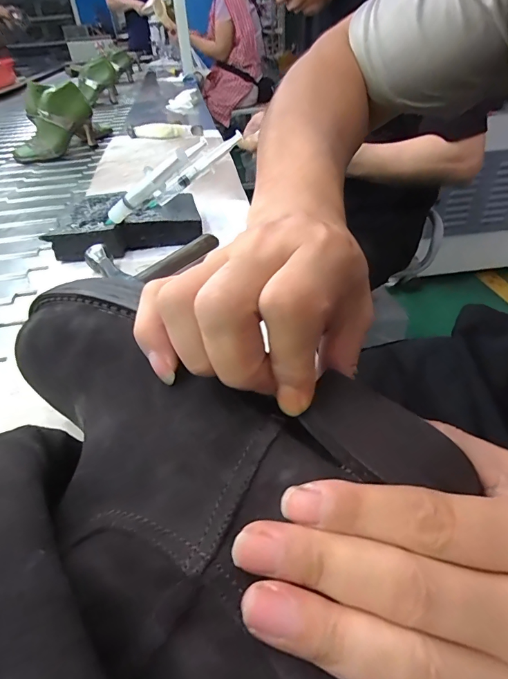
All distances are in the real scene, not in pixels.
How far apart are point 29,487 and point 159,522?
45 mm

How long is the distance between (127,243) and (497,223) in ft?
4.970

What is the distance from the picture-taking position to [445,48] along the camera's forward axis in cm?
27.1

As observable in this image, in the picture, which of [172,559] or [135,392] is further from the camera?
[135,392]

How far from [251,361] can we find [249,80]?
267.2 cm

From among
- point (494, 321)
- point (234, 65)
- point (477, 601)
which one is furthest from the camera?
point (234, 65)

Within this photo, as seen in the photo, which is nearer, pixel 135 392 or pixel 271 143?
pixel 135 392

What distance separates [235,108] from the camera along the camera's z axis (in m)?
2.328

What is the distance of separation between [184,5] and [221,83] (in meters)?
0.613

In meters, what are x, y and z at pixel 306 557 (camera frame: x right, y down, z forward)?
(0.017, 0.068, 0.125)

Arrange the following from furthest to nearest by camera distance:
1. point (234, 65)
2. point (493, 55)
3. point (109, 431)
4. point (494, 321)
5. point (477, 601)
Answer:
point (234, 65) > point (494, 321) > point (493, 55) > point (109, 431) > point (477, 601)

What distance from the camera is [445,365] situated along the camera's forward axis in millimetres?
434

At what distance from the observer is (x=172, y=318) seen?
0.153m

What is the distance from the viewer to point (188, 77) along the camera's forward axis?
1.798 meters

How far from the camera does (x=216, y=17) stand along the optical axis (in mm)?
2072

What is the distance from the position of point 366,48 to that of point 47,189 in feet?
2.436

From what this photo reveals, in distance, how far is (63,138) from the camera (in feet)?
3.355

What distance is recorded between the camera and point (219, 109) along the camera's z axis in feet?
7.453

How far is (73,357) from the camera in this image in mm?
203

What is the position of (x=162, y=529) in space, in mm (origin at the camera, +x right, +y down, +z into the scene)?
(-33, 68, 143)

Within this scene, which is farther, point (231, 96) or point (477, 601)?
point (231, 96)

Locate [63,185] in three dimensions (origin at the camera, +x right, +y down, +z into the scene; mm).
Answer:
(-412, -334, 854)

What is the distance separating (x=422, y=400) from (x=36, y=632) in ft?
1.306
